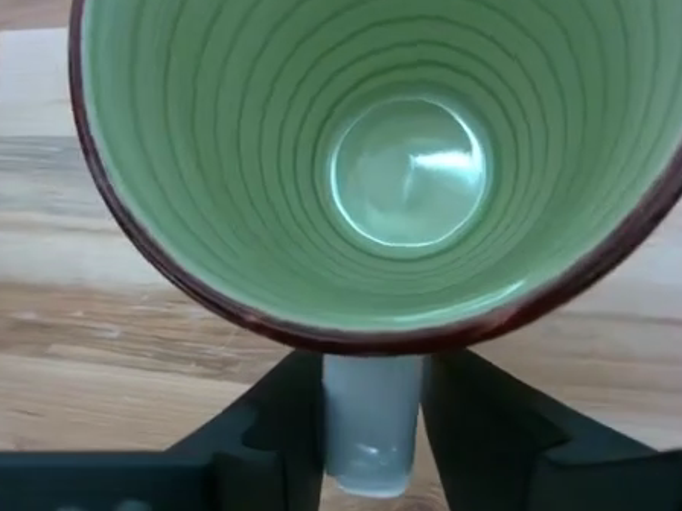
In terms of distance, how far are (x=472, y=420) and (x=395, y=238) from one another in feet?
0.224

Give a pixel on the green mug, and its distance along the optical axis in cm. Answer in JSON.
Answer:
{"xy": [404, 157], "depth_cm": 13.6}

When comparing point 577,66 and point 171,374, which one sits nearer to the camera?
point 577,66

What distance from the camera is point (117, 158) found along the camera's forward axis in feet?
0.241

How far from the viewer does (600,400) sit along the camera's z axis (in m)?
0.152

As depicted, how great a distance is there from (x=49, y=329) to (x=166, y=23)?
0.500ft

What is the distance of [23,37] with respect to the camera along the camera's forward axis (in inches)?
7.95

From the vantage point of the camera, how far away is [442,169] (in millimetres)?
135

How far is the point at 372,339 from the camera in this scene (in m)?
0.060

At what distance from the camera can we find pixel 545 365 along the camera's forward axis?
155 mm

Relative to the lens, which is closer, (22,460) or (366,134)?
(22,460)

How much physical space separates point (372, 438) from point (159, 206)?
0.184 ft

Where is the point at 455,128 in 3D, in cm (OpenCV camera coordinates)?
(3.0, -3.4, 13.2)

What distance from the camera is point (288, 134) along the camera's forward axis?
0.394 feet

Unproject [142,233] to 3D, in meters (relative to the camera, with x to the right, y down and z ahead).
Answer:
(-0.028, -0.003, 0.069)

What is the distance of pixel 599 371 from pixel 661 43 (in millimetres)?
109

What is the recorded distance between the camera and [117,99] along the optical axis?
0.077 meters

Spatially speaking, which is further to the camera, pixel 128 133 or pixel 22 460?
pixel 128 133
